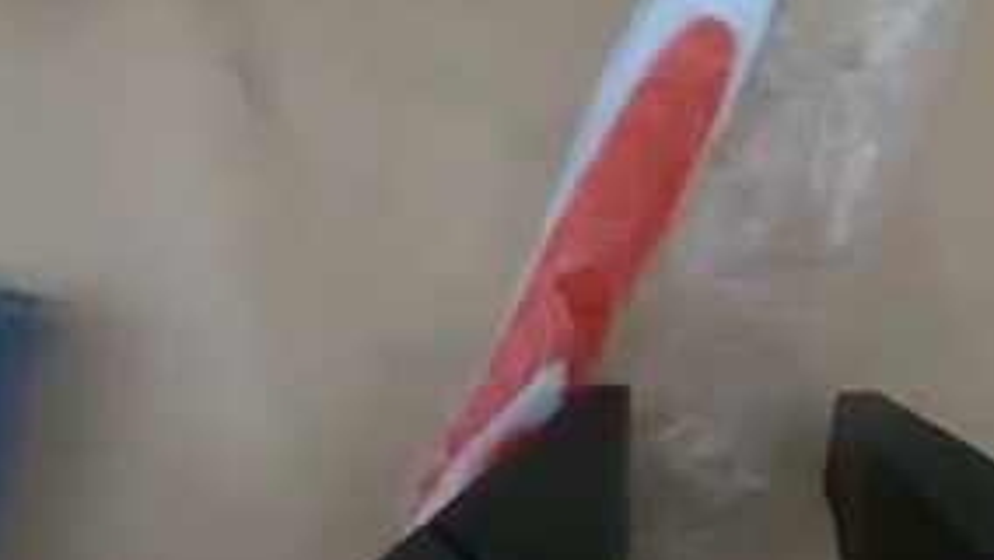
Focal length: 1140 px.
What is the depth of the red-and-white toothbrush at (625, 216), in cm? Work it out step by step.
True size ≈ 1.2 cm
Edge pixels: (558, 185), (666, 235)
Apparent size = √((666 - 558)² + (235 - 185)²) = 119 px
Distance from the camera = focal length × true size / apparent size = 1140 × 1.2 / 119 = 11.5 cm
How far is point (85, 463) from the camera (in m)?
0.111
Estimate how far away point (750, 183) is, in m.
0.115
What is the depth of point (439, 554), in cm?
7.0
